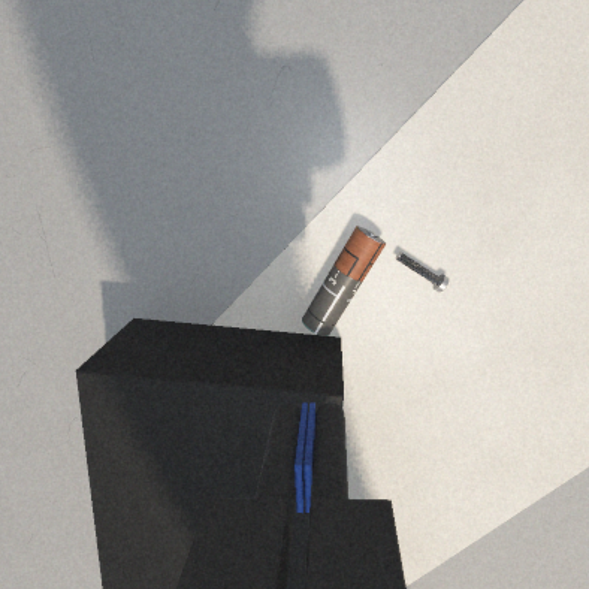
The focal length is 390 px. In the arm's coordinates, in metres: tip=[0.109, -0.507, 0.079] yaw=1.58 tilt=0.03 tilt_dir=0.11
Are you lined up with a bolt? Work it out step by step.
Bolt: pixel (425, 272)
Where the gripper would land: (317, 314)
Error right in the picture ≈ 0.067 m
Error up in the picture ≈ 0.022 m
Picture right, in the arm's axes = (cos(yaw), sin(yaw)) = (cos(1.58), sin(1.58)) = (-0.009, 1.000)
Picture up, in the arm's axes = (-sin(yaw), cos(yaw)) = (-1.000, -0.009)
Move = error right * picture right + error up * picture up = 0.067 * (-0.009, 1.000) + 0.022 * (-1.000, -0.009) = (-0.023, 0.067) m
Goal = tip + move = (0.109, -0.507) + (-0.023, 0.067) = (0.086, -0.440) m
Length of the move = sqrt((-0.023)^2 + 0.067^2) = 0.071 m
Lined up (within 0.02 m)? 0.071 >= 0.02, so no
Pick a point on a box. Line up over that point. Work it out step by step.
Box: pixel (186, 450)
Where the gripper would land: (317, 314)
Error right in the picture ≈ -0.074 m
Error up in the picture ≈ -0.061 m
Picture right, in the arm's axes = (cos(yaw), sin(yaw)) = (cos(1.58), sin(1.58)) = (-0.009, 1.000)
Picture up, in the arm's axes = (-sin(yaw), cos(yaw)) = (-1.000, -0.009)
Move = error right * picture right + error up * picture up = -0.074 * (-0.009, 1.000) + (-0.061) * (-1.000, -0.009) = (0.062, -0.073) m
Goal = tip + move = (0.109, -0.507) + (0.062, -0.073) = (0.171, -0.580) m
Length of the move = sqrt(0.062^2 + (-0.073)^2) = 0.096 m
Already lined up (within 0.02 m)? 0.096 >= 0.02, so no
